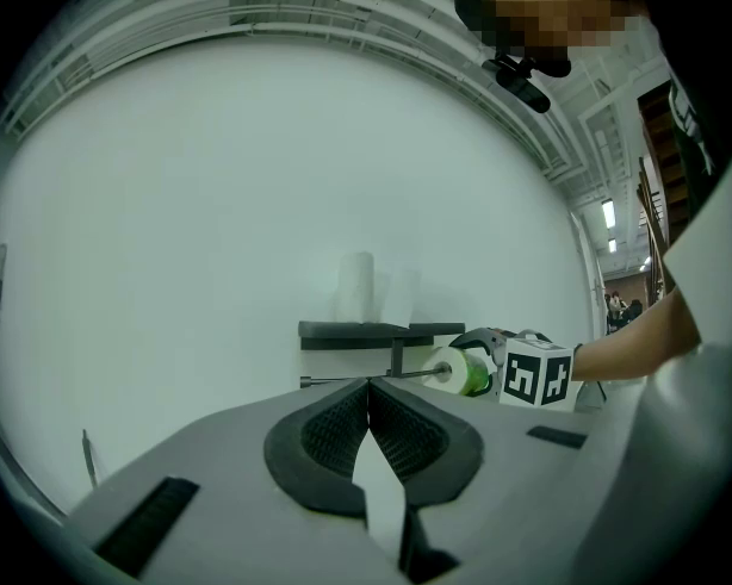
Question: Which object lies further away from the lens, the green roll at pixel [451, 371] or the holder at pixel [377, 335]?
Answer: The green roll is farther.

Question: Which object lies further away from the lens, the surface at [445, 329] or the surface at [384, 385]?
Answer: The surface at [445, 329] is farther.

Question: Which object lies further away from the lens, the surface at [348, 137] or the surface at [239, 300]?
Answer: The surface at [348, 137] is farther.

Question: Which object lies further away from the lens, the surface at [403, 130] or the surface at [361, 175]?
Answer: The surface at [403, 130] is farther.

